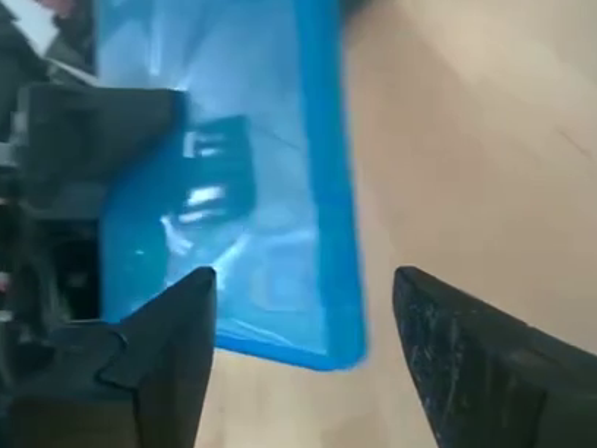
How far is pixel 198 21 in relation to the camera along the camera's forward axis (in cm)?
15.8

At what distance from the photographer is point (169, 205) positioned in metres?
0.17

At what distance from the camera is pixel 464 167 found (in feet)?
0.98

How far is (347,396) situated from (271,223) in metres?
0.19

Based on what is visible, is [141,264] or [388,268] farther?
[388,268]

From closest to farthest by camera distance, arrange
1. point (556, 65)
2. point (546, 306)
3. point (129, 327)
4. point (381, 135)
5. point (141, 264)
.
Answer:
point (129, 327) → point (141, 264) → point (546, 306) → point (556, 65) → point (381, 135)

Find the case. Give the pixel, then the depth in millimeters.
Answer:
[242, 152], 138 millimeters

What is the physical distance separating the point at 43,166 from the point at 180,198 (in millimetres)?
63

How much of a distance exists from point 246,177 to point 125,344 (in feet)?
0.25

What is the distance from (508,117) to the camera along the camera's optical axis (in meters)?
0.29

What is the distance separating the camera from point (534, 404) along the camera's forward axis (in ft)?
0.21

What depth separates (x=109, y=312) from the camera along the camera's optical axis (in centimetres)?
20.0

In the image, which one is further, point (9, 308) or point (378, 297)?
point (378, 297)

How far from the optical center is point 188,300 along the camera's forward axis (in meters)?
0.08

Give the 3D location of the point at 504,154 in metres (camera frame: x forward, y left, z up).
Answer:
(0.281, -0.119, 0.041)

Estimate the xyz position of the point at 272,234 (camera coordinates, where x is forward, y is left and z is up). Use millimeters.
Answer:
(126, 7, -3)

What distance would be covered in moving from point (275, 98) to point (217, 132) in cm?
2.8

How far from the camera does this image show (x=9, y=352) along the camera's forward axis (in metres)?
0.20
